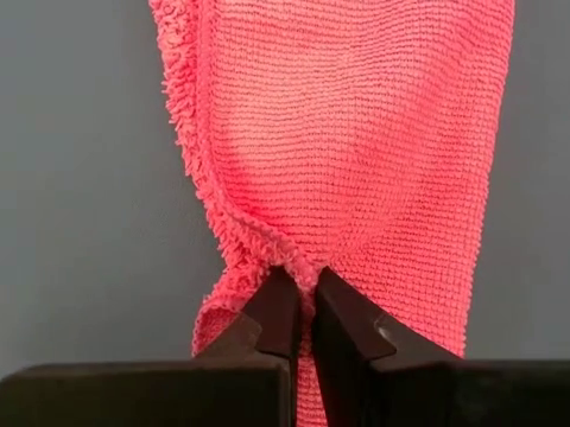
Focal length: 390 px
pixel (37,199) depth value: 11.9 cm
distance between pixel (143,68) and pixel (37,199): 5.5 cm
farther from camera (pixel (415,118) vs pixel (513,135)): pixel (513,135)
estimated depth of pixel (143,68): 12.6 cm
